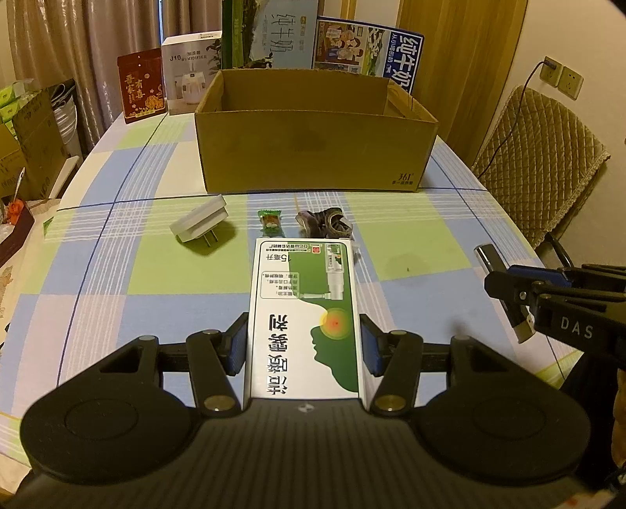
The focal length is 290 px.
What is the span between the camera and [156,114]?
0.593 metres

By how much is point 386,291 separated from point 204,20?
152.0cm

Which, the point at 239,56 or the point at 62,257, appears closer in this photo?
the point at 62,257

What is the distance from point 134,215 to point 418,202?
1.446 feet

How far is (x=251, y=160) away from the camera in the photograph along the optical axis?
0.383 m

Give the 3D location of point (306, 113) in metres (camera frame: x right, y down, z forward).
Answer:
(0.002, -0.167, 0.337)

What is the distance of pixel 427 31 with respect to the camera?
623 millimetres

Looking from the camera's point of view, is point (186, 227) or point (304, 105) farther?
point (304, 105)

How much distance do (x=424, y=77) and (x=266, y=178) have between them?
2.279 ft

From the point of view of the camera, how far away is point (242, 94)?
1.634ft

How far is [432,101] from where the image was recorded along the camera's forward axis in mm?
818

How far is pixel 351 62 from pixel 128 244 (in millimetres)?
638

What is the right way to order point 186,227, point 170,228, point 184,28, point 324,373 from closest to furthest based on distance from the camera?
point 324,373
point 186,227
point 170,228
point 184,28

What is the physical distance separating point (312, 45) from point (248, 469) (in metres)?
0.705

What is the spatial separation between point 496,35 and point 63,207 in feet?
4.167

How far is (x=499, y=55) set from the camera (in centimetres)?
68.6

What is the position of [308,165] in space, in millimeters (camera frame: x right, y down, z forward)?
(4, -116, 400)

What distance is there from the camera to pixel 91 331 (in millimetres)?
250

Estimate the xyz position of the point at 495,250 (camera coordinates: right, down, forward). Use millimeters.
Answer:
(150, 2, 197)

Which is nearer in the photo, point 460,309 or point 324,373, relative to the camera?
point 324,373

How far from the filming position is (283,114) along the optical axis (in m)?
0.335

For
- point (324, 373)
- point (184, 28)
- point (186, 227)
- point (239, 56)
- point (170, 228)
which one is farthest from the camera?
point (184, 28)

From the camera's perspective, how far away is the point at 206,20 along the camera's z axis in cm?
106.7
